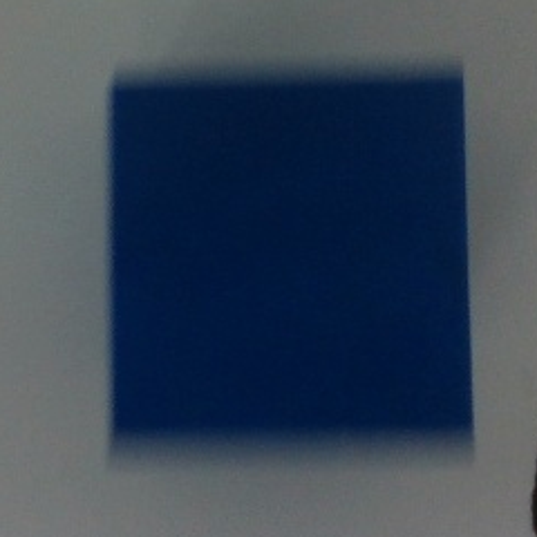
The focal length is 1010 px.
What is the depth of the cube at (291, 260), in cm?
13.6
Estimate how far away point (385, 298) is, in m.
0.136
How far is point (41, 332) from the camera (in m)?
0.188
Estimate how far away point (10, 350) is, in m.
0.188
